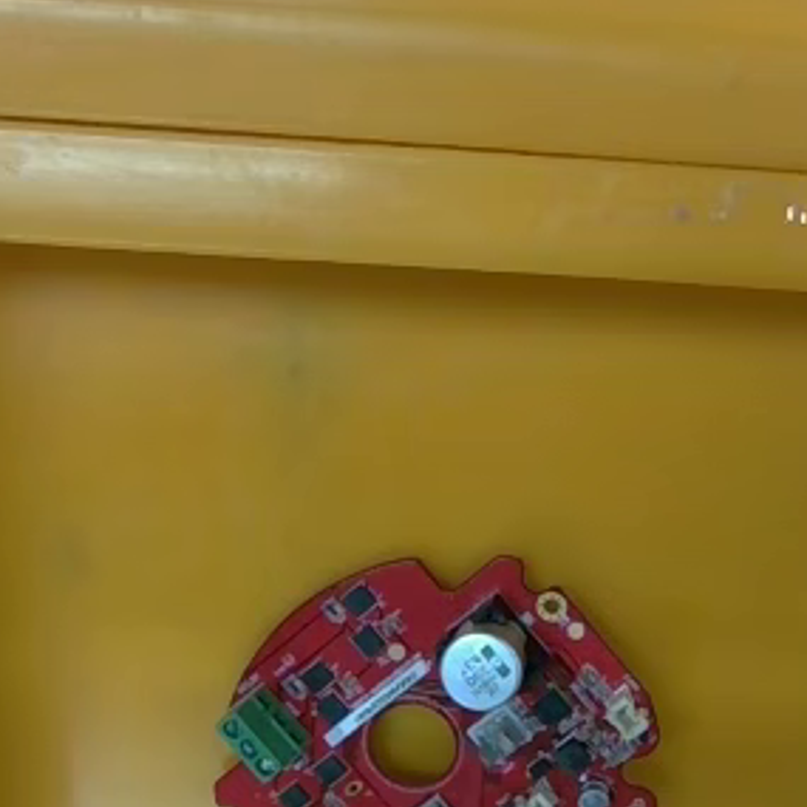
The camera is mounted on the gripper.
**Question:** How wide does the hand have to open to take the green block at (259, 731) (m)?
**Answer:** 0.017 m

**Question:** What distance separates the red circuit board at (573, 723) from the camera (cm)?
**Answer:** 23.1 cm

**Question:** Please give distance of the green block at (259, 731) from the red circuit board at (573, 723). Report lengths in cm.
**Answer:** 6.6 cm

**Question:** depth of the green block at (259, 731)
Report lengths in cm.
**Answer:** 23.3 cm

